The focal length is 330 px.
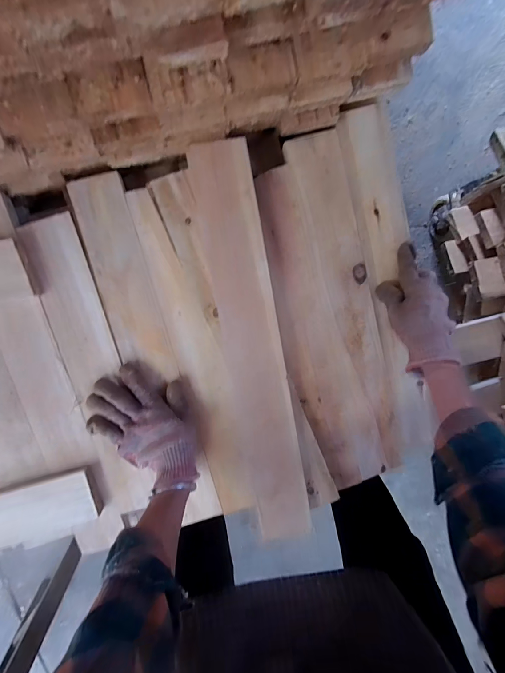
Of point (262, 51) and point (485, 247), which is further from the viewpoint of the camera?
point (485, 247)

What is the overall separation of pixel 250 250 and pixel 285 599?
53.0 centimetres

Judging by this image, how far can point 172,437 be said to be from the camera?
423 millimetres

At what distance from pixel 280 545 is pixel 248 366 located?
33.25 inches

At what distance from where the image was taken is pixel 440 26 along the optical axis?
2.773ft

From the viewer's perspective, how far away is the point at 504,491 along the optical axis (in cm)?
29.2

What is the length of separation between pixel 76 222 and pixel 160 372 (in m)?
0.221

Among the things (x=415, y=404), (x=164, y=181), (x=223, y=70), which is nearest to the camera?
(x=223, y=70)

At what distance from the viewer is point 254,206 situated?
1.307 feet

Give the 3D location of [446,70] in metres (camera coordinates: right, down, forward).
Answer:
(0.522, -0.714, 0.873)

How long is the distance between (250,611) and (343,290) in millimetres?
499

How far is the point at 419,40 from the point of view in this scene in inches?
12.90

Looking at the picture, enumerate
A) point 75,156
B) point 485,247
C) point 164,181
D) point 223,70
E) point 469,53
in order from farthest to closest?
point 469,53 → point 485,247 → point 164,181 → point 75,156 → point 223,70

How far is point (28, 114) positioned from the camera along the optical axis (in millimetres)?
308

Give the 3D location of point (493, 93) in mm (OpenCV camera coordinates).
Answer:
(656, -661, 885)

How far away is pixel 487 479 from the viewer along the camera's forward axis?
0.304m

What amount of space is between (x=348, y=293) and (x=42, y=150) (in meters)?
0.399

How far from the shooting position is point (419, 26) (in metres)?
0.324

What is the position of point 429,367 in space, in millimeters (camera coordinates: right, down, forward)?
(209, 37, 384)

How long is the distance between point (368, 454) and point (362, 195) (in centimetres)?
37.7

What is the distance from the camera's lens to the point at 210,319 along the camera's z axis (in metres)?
0.429

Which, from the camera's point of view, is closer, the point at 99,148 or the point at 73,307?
the point at 99,148

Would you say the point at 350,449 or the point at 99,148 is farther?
the point at 350,449
